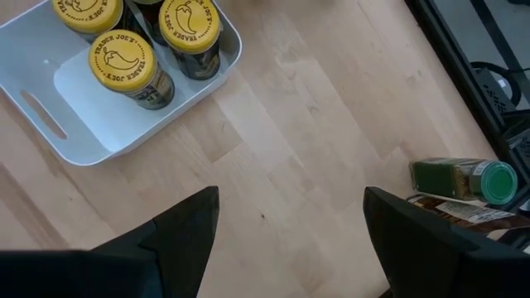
**To avoid a collision with the green-lidded jar located at (466, 179), should the gripper sidestep left or right?**
left

**To reach the green-lidded jar located at (466, 179) in this image, which way should the yellow-lidded spice jar located at (91, 16) go vertically?**
down

**Please determine whether the yellow lid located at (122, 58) exceeds 30 cm in straight-line distance from the gripper's fingertips.**
no

**To reach the yellow-lidded spice jar located at (91, 16), which way would the green-lidded jar located at (466, 179) need to slide across the image, right or left?**
left

